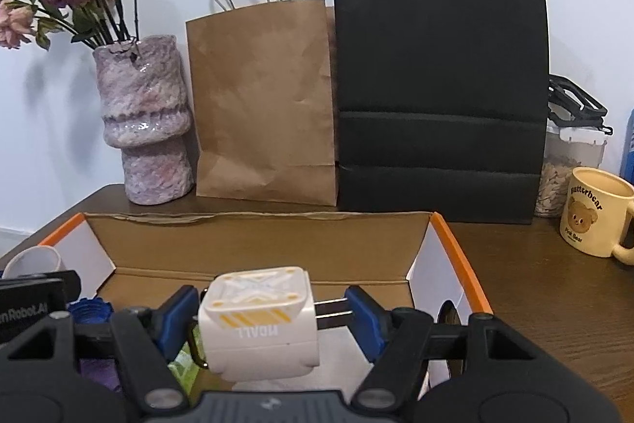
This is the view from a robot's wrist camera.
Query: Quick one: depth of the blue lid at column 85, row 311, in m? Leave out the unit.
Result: 0.267
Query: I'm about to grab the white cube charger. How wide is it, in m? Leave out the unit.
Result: 0.038
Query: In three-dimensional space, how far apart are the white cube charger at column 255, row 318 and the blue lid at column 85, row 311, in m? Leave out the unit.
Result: 0.222
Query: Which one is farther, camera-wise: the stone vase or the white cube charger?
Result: stone vase
